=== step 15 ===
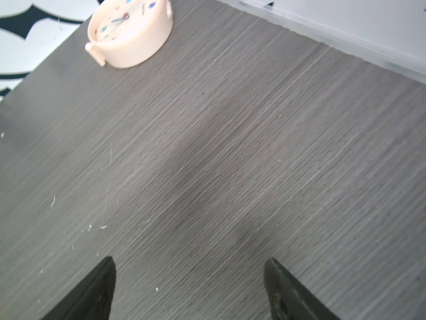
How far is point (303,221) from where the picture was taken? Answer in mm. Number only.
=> 138
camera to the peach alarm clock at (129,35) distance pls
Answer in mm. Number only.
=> 222
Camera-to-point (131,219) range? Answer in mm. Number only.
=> 169
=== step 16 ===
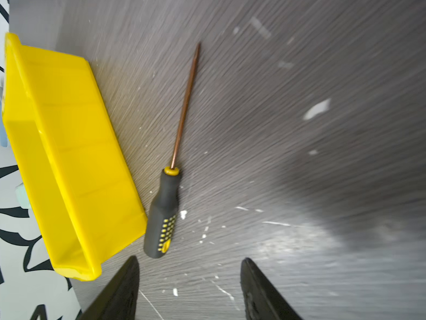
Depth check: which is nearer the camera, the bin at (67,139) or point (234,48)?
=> point (234,48)
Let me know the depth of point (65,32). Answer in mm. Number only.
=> 230
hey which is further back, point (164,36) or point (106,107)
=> point (106,107)
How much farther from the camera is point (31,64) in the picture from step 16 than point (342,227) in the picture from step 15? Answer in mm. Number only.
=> 31
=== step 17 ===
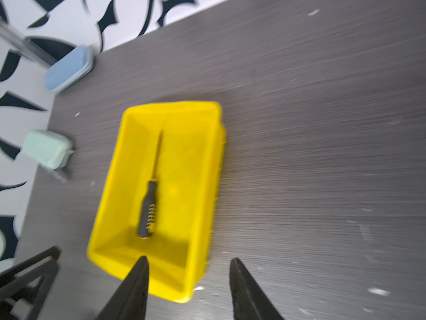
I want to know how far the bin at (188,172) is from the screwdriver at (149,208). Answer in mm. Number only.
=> 85
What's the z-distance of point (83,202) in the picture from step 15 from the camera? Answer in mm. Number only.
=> 190
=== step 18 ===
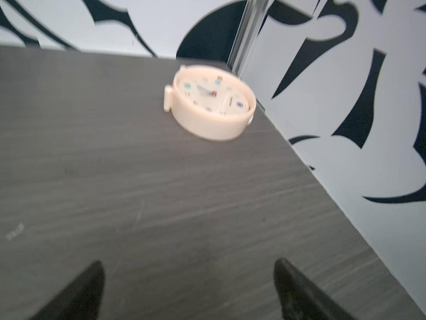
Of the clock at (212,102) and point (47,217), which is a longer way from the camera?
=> clock at (212,102)
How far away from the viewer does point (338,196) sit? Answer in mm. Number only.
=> 305
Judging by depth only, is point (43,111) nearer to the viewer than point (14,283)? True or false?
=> false
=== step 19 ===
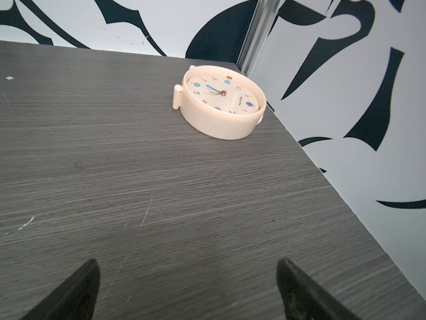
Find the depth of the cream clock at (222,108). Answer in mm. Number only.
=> 247
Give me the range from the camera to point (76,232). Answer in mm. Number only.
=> 130
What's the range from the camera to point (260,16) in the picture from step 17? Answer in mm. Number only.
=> 362
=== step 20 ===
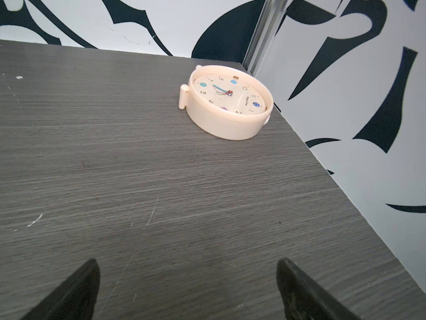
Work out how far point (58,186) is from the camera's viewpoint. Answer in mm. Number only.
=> 147
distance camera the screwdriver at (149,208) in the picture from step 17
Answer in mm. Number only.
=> 295
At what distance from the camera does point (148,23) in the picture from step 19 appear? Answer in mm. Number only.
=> 352
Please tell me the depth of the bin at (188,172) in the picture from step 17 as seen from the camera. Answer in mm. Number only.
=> 322
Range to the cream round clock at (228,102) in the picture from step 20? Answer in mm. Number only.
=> 256
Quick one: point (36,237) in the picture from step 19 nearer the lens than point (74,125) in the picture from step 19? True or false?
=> true
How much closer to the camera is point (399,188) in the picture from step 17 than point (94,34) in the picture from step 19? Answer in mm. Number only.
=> 93
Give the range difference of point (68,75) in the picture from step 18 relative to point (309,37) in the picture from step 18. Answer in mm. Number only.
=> -60
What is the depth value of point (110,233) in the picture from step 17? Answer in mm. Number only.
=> 285
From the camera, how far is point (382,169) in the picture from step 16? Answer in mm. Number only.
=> 98
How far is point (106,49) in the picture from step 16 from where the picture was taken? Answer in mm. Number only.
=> 190
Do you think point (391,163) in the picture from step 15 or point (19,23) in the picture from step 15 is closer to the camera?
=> point (391,163) in the picture from step 15
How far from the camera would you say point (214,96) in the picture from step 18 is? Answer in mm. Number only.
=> 267
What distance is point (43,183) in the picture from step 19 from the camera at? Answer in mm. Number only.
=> 145
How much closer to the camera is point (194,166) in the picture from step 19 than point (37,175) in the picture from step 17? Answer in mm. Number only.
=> 289
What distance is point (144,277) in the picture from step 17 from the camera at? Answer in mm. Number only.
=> 82
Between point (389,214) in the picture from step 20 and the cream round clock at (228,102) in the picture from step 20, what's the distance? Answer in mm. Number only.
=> 249
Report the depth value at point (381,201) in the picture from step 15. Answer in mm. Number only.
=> 134
